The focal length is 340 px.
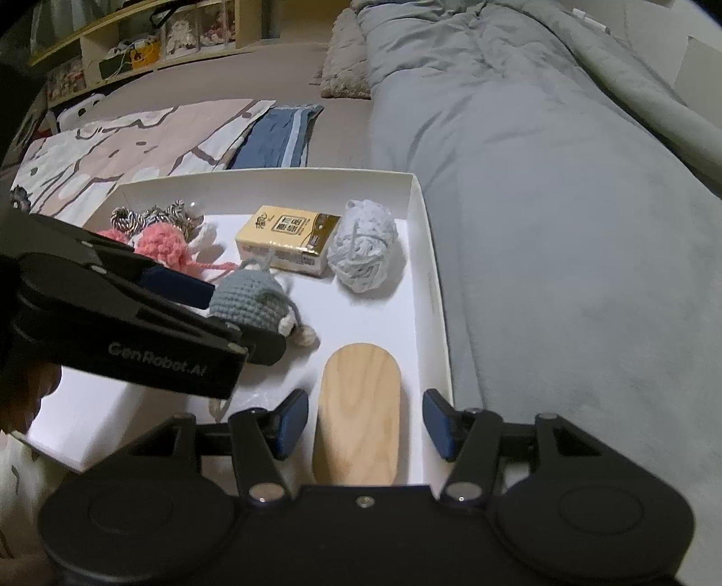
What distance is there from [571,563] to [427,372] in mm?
161

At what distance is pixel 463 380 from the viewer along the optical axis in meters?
0.16

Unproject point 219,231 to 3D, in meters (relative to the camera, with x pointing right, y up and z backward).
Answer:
(-0.140, 0.076, -0.287)

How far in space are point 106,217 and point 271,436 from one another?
324 mm

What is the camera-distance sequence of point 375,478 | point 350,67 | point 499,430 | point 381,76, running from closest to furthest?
point 499,430 < point 375,478 < point 381,76 < point 350,67

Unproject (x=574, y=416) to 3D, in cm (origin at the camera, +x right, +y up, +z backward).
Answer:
(7.4, -3.7, -10.0)

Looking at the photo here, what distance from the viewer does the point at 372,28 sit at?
0.49 metres

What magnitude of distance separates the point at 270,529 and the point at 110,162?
60.2 cm

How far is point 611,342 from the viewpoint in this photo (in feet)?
0.34

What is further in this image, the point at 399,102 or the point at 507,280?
the point at 399,102

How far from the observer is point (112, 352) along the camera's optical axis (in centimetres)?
7.6

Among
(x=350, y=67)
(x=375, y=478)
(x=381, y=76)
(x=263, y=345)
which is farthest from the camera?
(x=350, y=67)

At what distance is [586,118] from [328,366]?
298 mm

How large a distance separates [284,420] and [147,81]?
118.3 cm

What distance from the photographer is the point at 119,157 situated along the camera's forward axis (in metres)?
0.39

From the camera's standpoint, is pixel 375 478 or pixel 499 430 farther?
pixel 375 478

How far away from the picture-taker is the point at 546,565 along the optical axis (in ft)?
0.11

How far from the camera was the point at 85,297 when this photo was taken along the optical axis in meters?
0.07

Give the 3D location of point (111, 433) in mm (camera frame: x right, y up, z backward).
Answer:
(-173, -81, -165)

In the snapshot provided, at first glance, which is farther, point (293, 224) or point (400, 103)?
point (400, 103)

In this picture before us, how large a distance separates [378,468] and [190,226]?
0.26 meters

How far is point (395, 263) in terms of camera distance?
273 mm

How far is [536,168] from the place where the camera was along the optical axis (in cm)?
18.5
